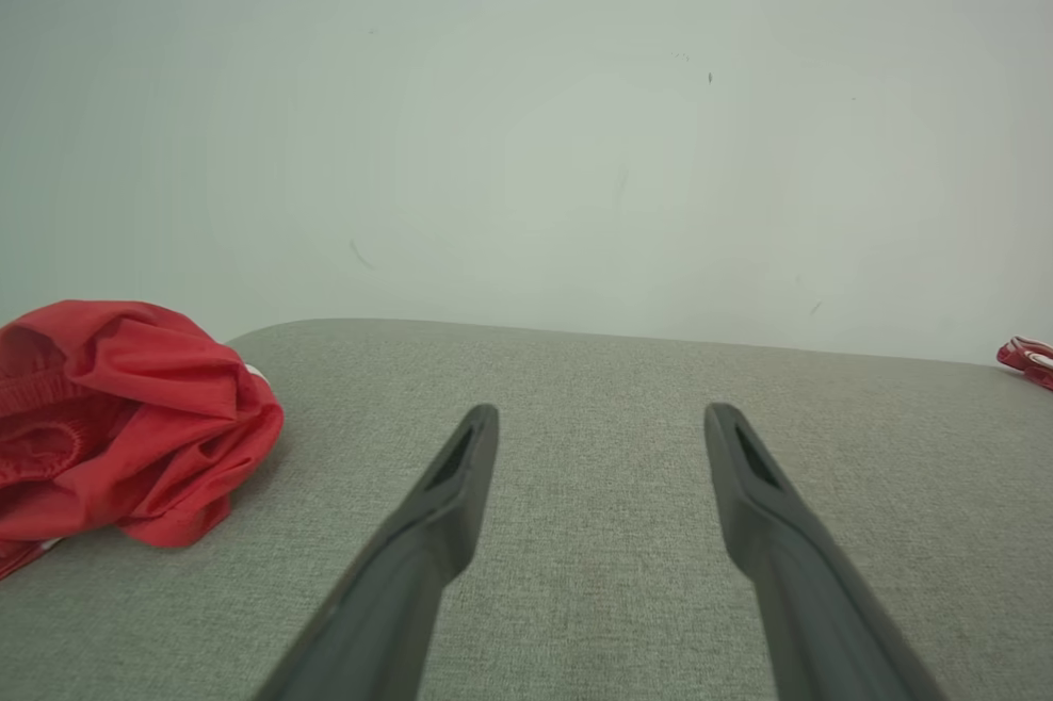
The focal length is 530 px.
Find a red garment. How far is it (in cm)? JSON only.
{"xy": [76, 454], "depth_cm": 23.1}
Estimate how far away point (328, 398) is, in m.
0.34
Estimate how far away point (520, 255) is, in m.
0.61
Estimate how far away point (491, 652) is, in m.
0.20
